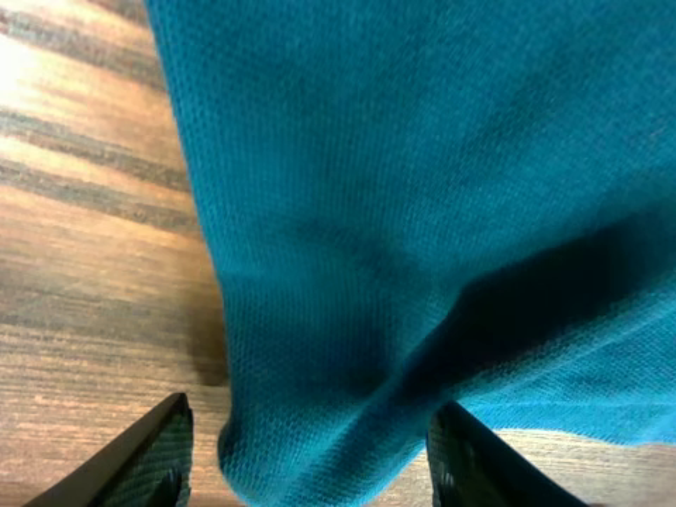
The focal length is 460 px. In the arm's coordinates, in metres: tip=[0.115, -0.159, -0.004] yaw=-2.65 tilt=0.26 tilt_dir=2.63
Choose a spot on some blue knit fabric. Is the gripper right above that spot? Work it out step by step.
Blue knit fabric: pixel (476, 162)
Going straight down, the gripper lands at: (309, 416)
Offset right in the image ~ 0.027 m
Offset up in the image ~ 0.052 m
Image right, in the arm's axes = (cos(yaw), sin(yaw)) = (cos(-2.65), sin(-2.65)) = (-0.882, -0.472)
Image up, in the arm's axes = (-sin(yaw), cos(yaw)) = (0.472, -0.882)
Move = offset right * image right + offset up * image up = 0.027 * (-0.882, -0.472) + 0.052 * (0.472, -0.882) = (0.001, -0.059) m
Goal = tip + move = (0.115, -0.159) + (0.001, -0.059) = (0.116, -0.218) m
Distance to move = sqrt(0.001**2 + (-0.059)**2) = 0.059 m
Lined up (within 0.02 m)? 0.059 >= 0.02, so no
